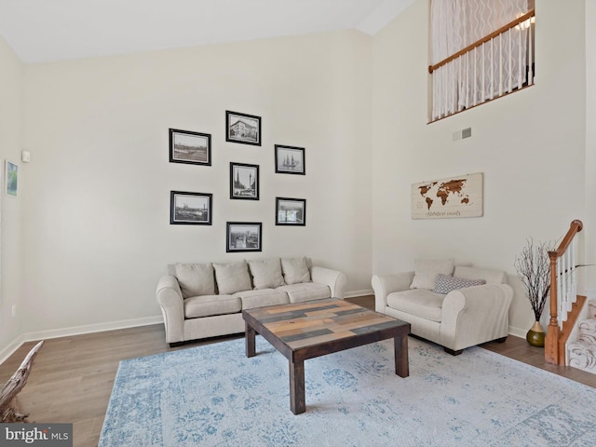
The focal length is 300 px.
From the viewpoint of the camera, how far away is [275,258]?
455 cm

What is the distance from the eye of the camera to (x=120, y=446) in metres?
1.72

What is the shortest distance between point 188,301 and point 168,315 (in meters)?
0.30

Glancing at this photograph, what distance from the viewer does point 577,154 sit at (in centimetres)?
302

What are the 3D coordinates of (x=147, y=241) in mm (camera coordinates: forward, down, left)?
(3932, 237, 1960)

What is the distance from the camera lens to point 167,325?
123 inches

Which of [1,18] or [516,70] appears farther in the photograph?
[516,70]

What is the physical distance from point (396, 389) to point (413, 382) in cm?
20

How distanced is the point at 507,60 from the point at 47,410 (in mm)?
5639

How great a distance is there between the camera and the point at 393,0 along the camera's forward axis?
187 inches

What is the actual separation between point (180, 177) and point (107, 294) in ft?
5.67

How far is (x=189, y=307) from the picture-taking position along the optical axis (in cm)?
327

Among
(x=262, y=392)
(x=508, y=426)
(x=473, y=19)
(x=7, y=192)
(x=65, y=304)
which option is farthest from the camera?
(x=473, y=19)

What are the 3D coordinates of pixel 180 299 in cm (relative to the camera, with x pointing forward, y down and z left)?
(322, 81, 126)

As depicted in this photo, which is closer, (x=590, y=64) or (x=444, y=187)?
(x=590, y=64)

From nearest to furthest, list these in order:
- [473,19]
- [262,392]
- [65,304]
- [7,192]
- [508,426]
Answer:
1. [508,426]
2. [262,392]
3. [7,192]
4. [65,304]
5. [473,19]

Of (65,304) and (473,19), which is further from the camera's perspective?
(473,19)

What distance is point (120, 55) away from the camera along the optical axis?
12.4ft

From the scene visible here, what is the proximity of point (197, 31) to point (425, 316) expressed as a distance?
437cm

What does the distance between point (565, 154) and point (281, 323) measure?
3.33 m

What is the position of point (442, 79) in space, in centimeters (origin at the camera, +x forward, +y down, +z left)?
(449, -214, -215)

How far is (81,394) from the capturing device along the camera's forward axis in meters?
2.29

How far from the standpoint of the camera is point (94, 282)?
3.67 m
